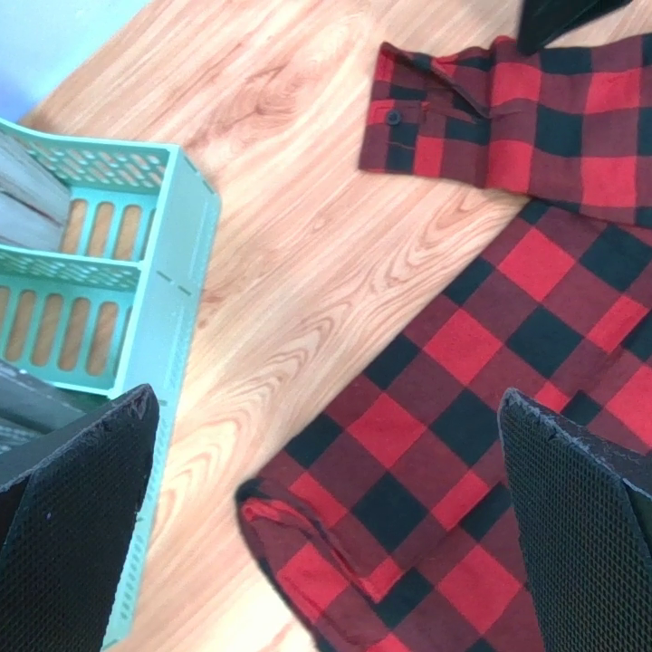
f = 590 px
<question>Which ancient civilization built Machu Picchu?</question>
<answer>The Inca</answer>
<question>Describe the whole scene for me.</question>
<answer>A red and black checked garment is spread out on a light wood-grain surface, with a buttoned cuff visible near the top. To the left is a mint-green plastic container with slotted sections holding some grey items. Dark, textured gripper fingers reach in from the lower corners.</answer>
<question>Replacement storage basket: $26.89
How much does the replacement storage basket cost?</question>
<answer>$26.89</answer>
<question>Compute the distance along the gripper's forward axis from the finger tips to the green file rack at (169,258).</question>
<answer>204 millimetres.</answer>
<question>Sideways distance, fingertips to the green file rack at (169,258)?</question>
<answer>Left 106 millimetres.</answer>
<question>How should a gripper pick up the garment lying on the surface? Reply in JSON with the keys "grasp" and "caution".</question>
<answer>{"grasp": "pinch a fold or edge of the fabric and lift slowly", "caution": "avoid pulling on the button or snagging the cloth"}</answer>
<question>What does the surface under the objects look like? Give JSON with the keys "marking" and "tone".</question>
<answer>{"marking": "wood grain", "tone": "light brown"}</answer>
